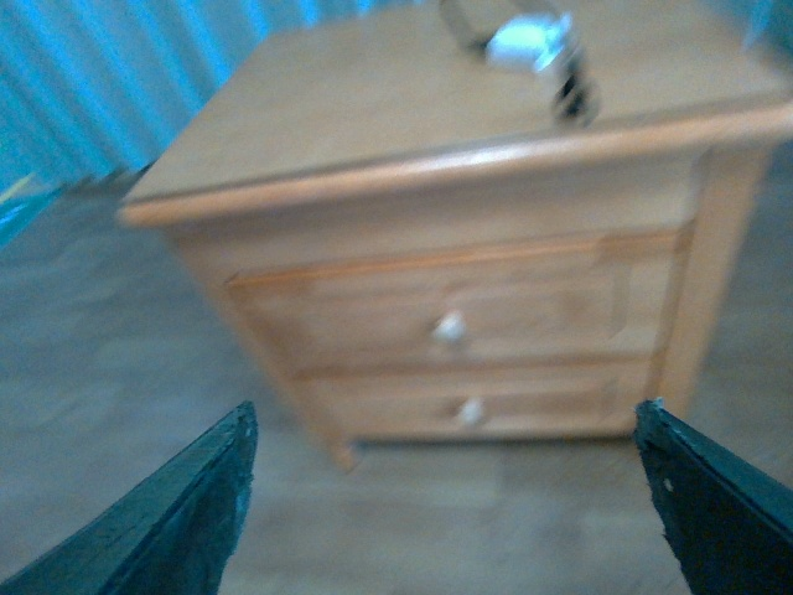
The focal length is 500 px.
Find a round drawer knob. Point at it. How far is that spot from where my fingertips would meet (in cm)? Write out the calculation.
Where the fingertips would meet: at (436, 414), depth ≈ 10.0 cm
Round drawer knob: at (450, 329), depth ≈ 44.2 cm
Ahead = object depth - fingertip depth = 44.2 - 10.0 = 34.2 cm
Right of the fingertips ≈ 3.9 cm
Down from the fingertips ≈ 0.0 cm
Straight-line distance = √(ahead² + right² + down²) = √(34.2² + 3.9² + 0.0²) = 34.4 cm
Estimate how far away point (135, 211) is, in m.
0.390
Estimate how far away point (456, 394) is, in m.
0.547
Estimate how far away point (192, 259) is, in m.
0.432
